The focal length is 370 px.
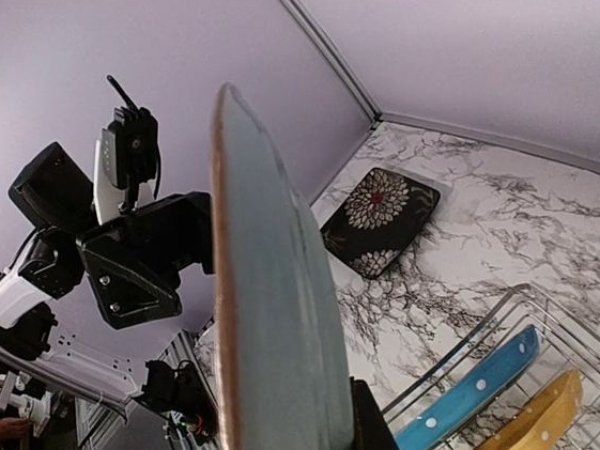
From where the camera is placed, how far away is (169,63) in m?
0.654

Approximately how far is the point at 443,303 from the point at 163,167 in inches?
23.08

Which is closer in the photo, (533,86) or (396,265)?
(533,86)

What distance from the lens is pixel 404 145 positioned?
746 mm

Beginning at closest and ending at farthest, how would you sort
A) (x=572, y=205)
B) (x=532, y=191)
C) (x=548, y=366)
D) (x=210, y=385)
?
(x=548, y=366), (x=572, y=205), (x=532, y=191), (x=210, y=385)

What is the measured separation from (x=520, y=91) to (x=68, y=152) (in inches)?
31.92

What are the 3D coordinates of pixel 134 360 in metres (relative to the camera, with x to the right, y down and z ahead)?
(-0.304, 0.250, 0.601)

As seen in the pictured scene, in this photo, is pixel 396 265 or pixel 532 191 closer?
pixel 532 191

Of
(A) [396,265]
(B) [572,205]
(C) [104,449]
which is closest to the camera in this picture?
(B) [572,205]

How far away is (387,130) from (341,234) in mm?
289

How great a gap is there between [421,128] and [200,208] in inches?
24.04

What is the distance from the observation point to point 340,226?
0.711m

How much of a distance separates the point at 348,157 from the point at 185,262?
0.643m

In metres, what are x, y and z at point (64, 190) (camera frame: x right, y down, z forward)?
(-0.199, -0.027, 0.267)

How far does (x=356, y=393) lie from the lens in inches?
3.31

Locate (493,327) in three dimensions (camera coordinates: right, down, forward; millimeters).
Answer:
(255, 137, 430)

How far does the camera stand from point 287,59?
0.769 meters

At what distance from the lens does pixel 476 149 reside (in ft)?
2.024

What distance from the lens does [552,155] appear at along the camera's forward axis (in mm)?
500

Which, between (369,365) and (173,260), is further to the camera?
(369,365)

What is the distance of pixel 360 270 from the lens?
617 mm

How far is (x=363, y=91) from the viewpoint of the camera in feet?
2.803

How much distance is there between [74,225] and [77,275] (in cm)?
7.4
